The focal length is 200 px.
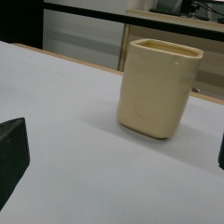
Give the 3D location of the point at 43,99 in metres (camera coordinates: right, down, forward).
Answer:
(-0.108, -0.020, 0.316)

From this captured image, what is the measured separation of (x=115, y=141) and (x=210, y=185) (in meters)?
0.11

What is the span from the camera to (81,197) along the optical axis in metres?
0.17

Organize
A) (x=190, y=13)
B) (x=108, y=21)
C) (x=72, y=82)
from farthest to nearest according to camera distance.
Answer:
(x=190, y=13) > (x=108, y=21) > (x=72, y=82)

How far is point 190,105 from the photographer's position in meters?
0.38

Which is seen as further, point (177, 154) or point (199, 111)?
point (199, 111)

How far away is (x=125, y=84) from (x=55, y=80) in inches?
7.70

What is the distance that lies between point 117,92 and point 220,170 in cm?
21.6

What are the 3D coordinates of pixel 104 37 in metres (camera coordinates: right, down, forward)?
(-0.062, -0.572, 1.561)

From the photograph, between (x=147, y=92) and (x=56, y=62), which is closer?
(x=147, y=92)

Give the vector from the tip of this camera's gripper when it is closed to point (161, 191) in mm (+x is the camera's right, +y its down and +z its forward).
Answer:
(41, 67, 76)

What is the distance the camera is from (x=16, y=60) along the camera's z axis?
0.47 metres

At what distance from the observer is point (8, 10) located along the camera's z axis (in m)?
1.29

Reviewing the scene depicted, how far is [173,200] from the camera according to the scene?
182 millimetres

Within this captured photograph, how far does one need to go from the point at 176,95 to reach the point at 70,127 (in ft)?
0.44

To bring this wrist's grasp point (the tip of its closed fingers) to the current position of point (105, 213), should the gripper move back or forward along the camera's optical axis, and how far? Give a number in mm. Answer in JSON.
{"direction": "forward", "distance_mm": 47}

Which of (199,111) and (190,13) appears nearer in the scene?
(199,111)

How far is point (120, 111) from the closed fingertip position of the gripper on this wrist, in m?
0.16

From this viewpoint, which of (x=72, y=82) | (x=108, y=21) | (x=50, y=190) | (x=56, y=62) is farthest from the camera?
(x=108, y=21)

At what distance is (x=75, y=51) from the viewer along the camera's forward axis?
172.6cm

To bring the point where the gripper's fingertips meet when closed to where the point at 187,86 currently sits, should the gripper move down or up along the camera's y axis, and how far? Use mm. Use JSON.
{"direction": "up", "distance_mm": 35}

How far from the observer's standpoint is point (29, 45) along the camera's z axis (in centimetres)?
155.5

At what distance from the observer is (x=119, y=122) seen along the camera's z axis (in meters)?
0.29

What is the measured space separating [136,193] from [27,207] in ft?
0.30

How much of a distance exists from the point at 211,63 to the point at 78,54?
3.353 ft

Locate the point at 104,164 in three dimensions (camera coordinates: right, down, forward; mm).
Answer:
(-8, 54, 208)

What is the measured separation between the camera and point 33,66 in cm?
44.7
